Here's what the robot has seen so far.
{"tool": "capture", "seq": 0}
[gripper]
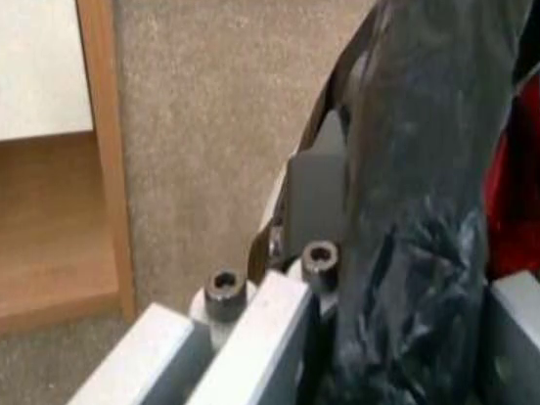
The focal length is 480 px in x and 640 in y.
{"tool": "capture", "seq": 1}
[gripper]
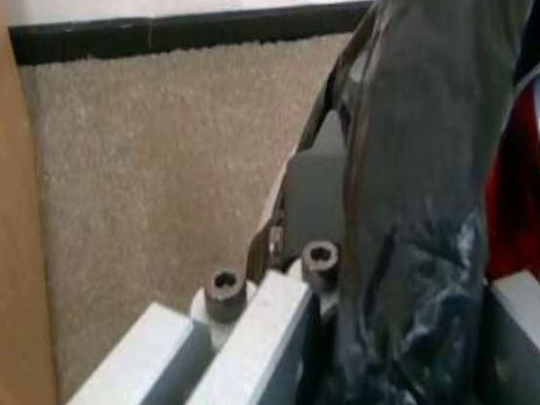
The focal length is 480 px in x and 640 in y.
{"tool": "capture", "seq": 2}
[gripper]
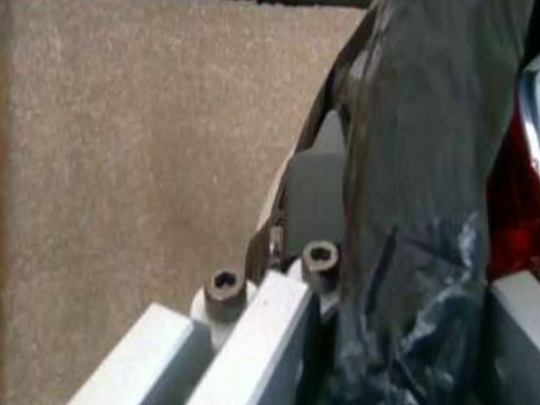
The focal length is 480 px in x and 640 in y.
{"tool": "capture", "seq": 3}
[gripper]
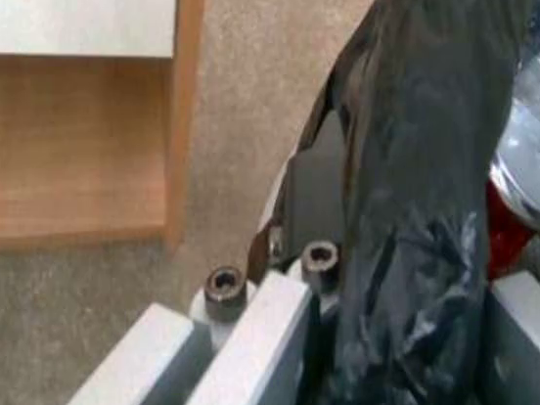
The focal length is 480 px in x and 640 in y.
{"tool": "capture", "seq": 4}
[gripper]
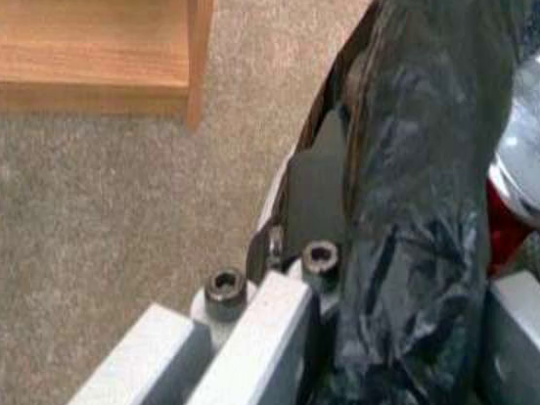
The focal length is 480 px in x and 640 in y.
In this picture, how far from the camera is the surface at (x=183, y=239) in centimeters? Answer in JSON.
{"answer_cm": 52}
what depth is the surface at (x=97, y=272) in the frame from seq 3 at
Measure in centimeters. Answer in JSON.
{"answer_cm": 52}
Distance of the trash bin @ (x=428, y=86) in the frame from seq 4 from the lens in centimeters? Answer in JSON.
{"answer_cm": 8}
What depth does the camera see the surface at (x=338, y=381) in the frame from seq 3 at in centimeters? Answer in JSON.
{"answer_cm": 8}
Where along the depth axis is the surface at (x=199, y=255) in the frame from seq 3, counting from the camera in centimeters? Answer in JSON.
{"answer_cm": 55}
